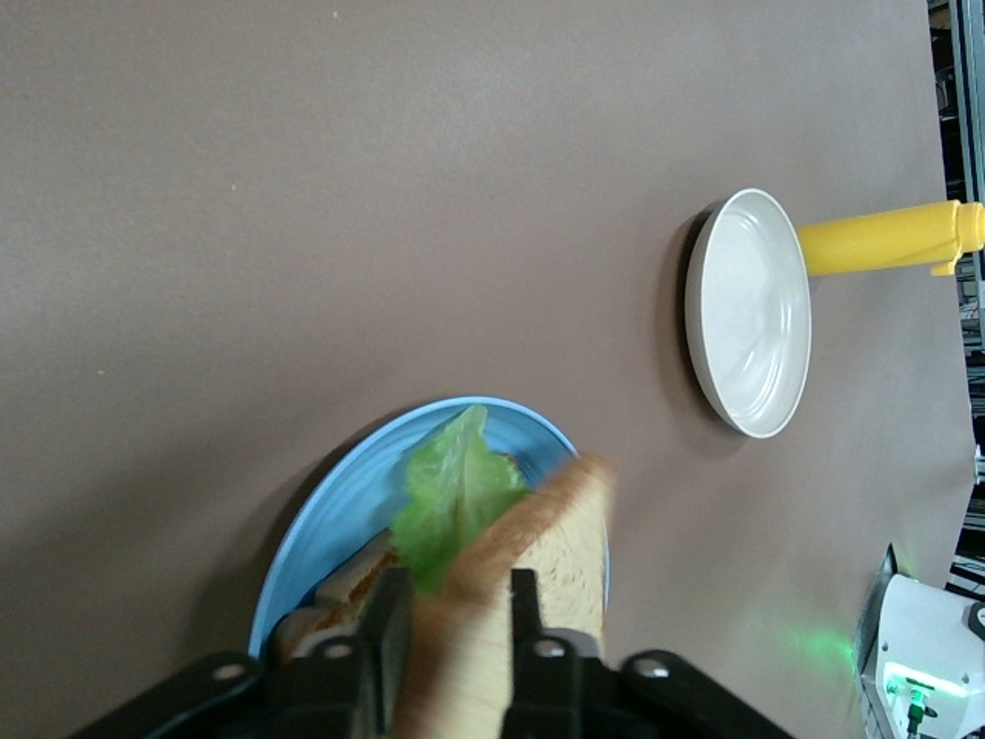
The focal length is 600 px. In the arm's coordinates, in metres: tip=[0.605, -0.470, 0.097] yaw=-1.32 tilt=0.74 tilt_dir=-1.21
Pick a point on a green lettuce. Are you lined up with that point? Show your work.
Green lettuce: pixel (464, 485)
Where the gripper would land if lowered straight down: (460, 601)
Error right in the image ≈ 0.062 m
Error up in the image ≈ 0.013 m
Image right, in the arm's axes = (cos(yaw), sin(yaw)) = (cos(-1.32), sin(-1.32)) = (0.248, -0.969)
Image up, in the arm's axes = (-sin(yaw), cos(yaw)) = (0.969, 0.248)
Move = error right × image right + error up × image up = 0.062 × (0.248, -0.969) + 0.013 × (0.969, 0.248) = (0.028, -0.057) m
New position = tip + move = (0.605, -0.470) + (0.028, -0.057) = (0.633, -0.527) m
Distance to move = √(0.028² + (-0.057)²) = 0.064 m
Lined up (within 0.02 m)? 0.064 ≥ 0.02, so no
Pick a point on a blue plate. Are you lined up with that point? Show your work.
Blue plate: pixel (354, 504)
Where the gripper would land if lowered straight down: (460, 601)
Error right in the image ≈ 0.024 m (as if seen from straight overhead; perspective puts the point's pixel left of the landing spot)
Error up in the image ≈ 0.007 m
Image right, in the arm's axes = (cos(yaw), sin(yaw)) = (cos(-1.32), sin(-1.32)) = (0.248, -0.969)
Image up, in the arm's axes = (-sin(yaw), cos(yaw)) = (0.969, 0.248)
Move = error right × image right + error up × image up = 0.024 × (0.248, -0.969) + 0.007 × (0.969, 0.248) = (0.013, -0.022) m
New position = tip + move = (0.605, -0.470) + (0.013, -0.022) = (0.618, -0.492) m
Distance to move = √(0.013² + (-0.022)²) = 0.026 m
Lined up (within 0.02 m)? 0.026 ≥ 0.02, so no
